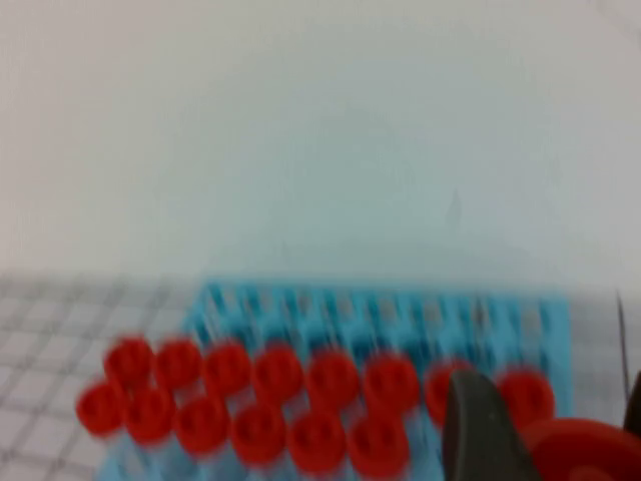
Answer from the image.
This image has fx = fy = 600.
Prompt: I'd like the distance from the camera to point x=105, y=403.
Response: Roughly 0.347 meters from the viewpoint.

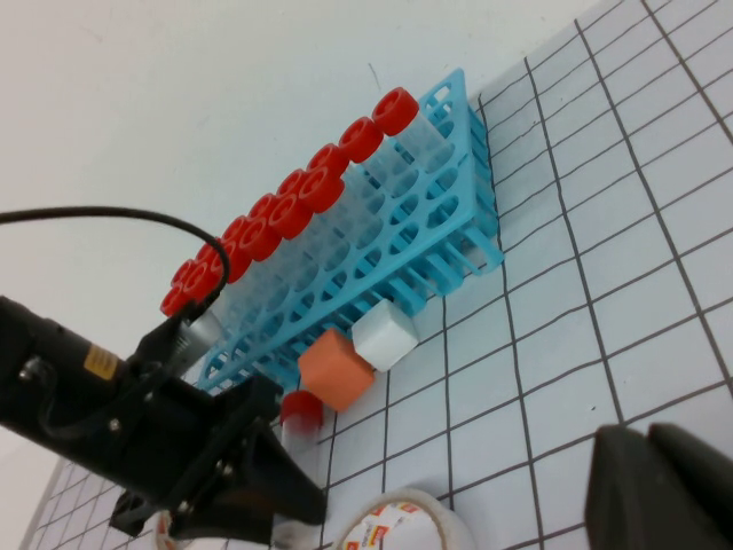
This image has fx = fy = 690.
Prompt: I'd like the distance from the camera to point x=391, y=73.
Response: Roughly 0.581 meters from the viewpoint.

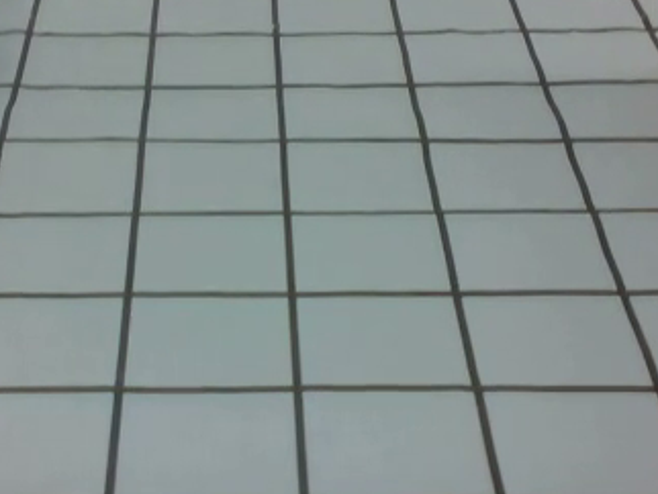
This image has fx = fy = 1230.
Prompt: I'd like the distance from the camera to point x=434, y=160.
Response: Roughly 0.399 meters from the viewpoint.

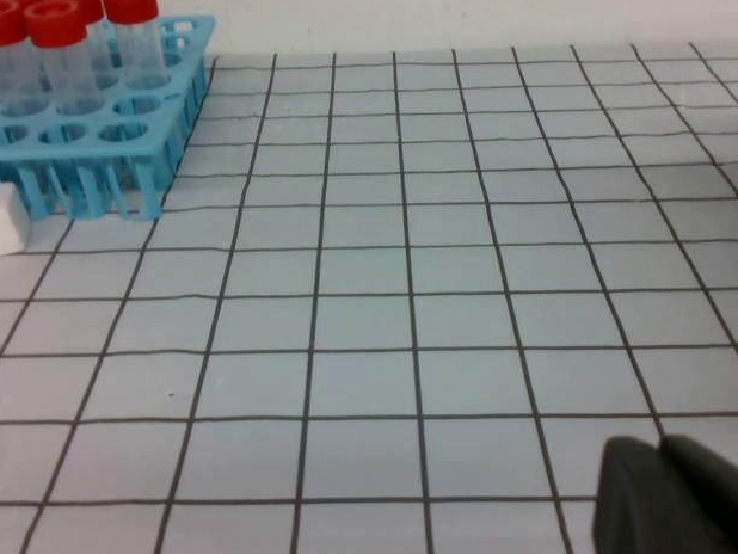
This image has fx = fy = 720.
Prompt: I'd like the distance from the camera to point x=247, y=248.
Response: Roughly 0.370 meters from the viewpoint.

